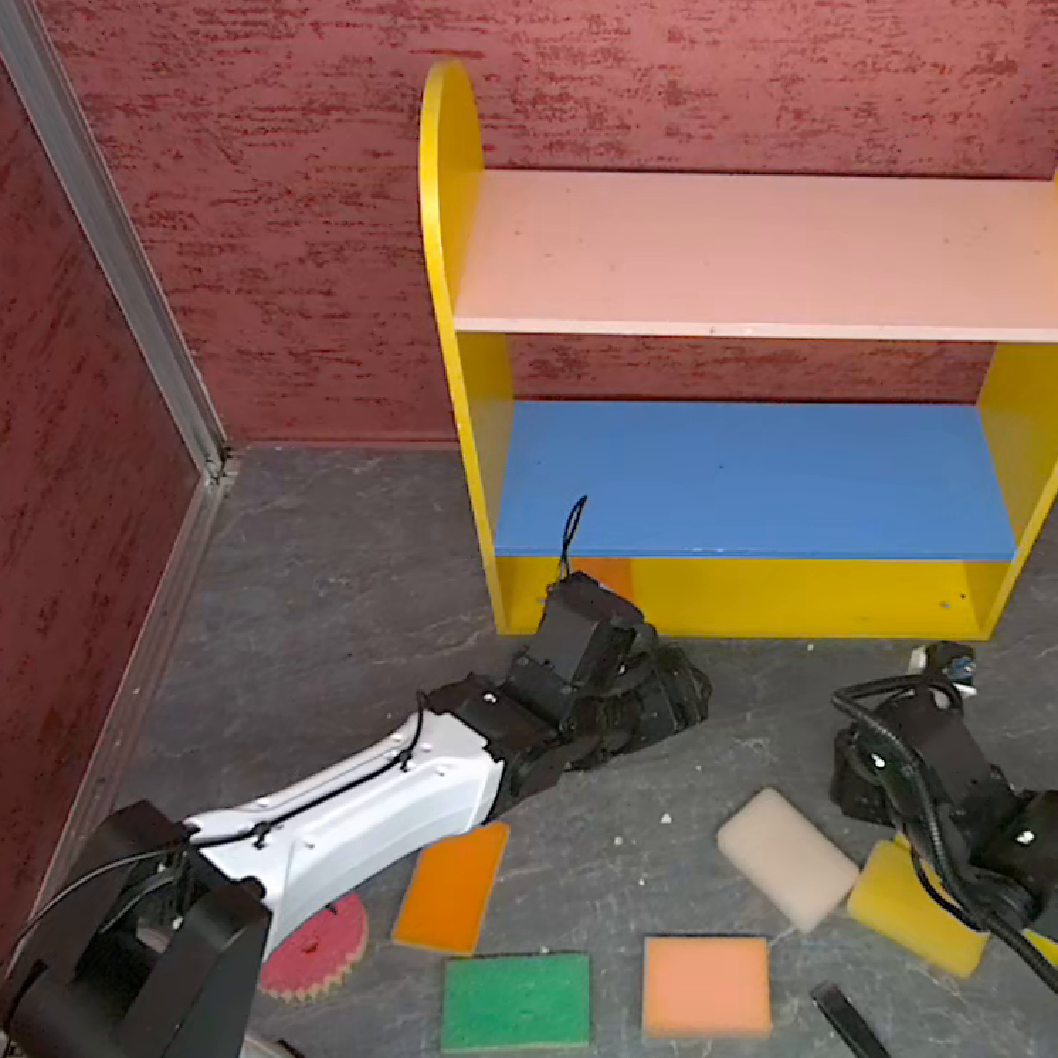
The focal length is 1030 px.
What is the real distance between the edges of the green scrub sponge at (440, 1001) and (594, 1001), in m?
0.123
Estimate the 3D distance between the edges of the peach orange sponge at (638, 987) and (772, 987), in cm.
10.6
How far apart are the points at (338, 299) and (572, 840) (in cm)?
62.4
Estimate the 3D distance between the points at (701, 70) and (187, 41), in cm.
45.2
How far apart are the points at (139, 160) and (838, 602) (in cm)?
81.8
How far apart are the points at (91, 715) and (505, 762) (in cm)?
64.1
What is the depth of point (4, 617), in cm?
88.5
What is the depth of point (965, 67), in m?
0.910
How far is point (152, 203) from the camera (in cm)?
102.6
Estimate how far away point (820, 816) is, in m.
0.941
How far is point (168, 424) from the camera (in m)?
1.199
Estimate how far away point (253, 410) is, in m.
1.235
